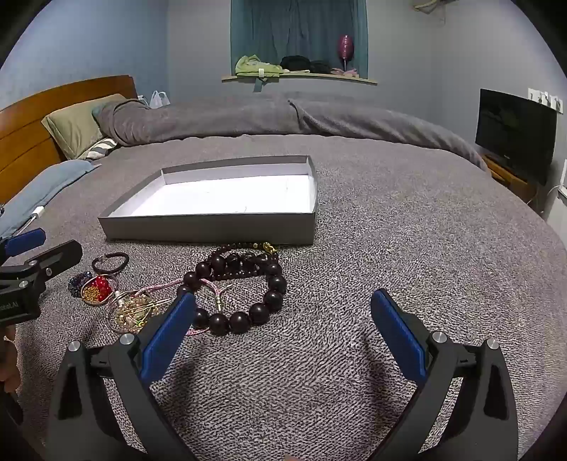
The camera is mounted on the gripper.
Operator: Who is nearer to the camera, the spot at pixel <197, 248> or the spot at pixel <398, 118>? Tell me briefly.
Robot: Closer: the spot at pixel <197, 248>
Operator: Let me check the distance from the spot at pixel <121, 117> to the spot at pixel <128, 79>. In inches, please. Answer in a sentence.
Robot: They're about 34.4 inches apart.
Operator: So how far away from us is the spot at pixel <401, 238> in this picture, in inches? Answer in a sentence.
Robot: That's 8.2 inches.
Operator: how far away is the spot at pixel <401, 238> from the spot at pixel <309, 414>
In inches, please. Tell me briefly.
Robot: Estimated: 7.5 inches.
